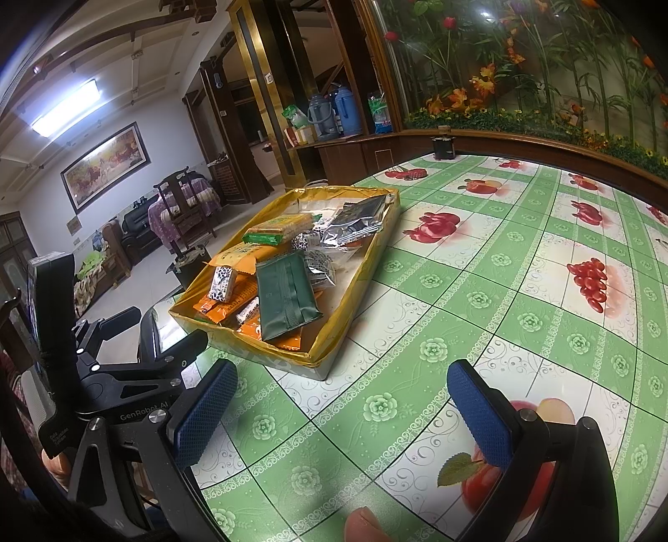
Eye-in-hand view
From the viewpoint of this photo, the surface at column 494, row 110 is 88.7cm away.
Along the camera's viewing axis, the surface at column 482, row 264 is 23.6cm out.
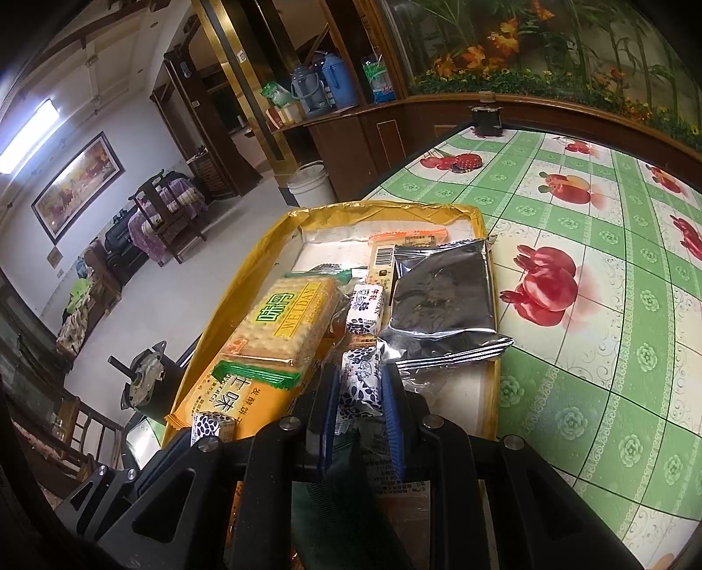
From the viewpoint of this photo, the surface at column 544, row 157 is 30.3cm away.
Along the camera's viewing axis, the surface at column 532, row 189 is 25.8cm out.
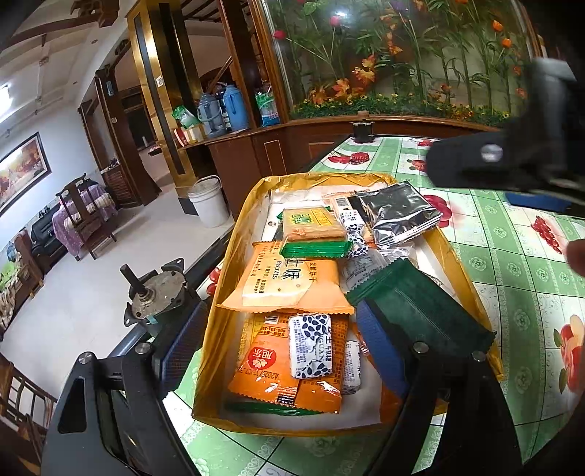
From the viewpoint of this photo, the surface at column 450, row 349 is 8.8cm away.
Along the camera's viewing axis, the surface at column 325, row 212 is 21.0cm out.
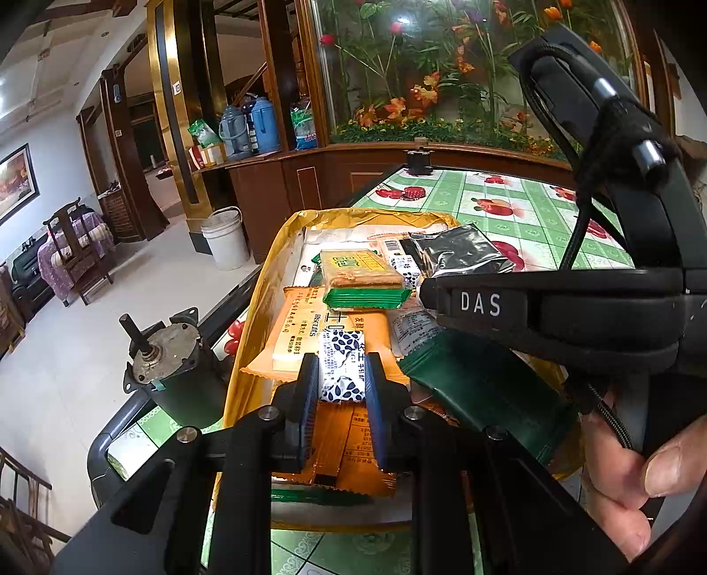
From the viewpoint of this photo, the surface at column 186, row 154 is 163.6cm away.
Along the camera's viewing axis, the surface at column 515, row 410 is 10.1cm out.
